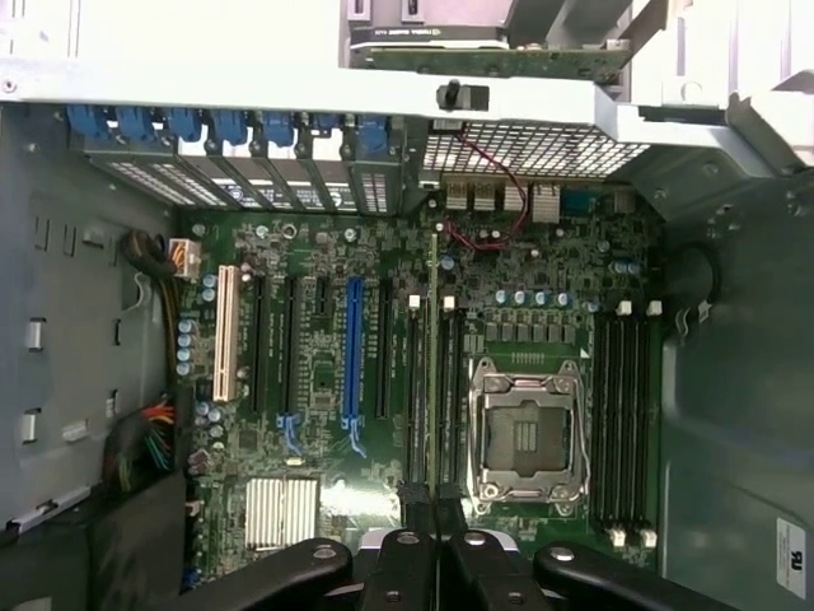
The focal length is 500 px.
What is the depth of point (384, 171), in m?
0.23
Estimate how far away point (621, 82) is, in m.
0.35
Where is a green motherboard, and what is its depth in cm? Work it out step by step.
Pixel: (312, 448)
Opposite edges: (197, 391), (658, 377)
Apparent span = sqrt((658 - 197)^2 + (391 - 377)^2) = 461 px
Real span: about 30.6 cm
Distance = focal length * real span / apparent span = 500 * 30.6 / 461 = 33.2 cm
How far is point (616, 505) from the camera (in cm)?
33.0
